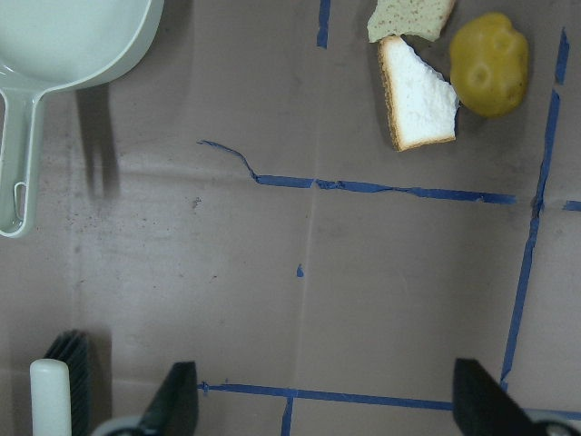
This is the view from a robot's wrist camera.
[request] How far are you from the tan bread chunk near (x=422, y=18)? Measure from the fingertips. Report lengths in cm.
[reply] Distance is 36.2 cm.
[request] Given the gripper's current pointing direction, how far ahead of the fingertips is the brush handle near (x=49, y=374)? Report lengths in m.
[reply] Around 0.246 m to go.
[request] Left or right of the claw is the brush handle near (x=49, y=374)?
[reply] I'm going with left.
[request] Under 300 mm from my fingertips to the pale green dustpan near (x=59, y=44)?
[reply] no
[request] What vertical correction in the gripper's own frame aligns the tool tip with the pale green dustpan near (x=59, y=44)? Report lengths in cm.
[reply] Move 20.1 cm up.
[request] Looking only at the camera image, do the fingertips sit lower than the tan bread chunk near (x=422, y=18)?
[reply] Yes.
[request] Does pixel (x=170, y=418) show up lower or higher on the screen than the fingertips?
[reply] In the shot, pixel (x=170, y=418) appears lower than the fingertips.
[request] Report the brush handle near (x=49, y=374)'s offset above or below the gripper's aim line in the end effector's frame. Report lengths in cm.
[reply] Shift 12.7 cm down.
